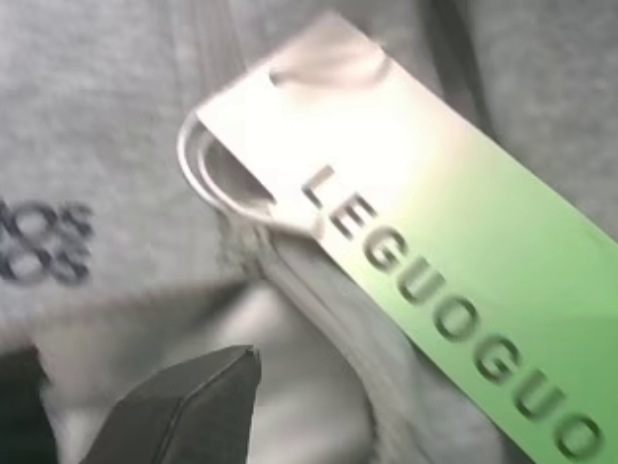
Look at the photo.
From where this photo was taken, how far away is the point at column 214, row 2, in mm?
Around 218 mm.

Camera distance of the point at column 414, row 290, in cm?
Around 16.0 cm.

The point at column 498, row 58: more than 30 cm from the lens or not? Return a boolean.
False

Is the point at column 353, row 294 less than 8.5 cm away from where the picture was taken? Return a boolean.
False

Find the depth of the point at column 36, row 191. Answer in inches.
Around 7.9 in.

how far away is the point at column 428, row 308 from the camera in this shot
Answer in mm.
Around 158 mm.

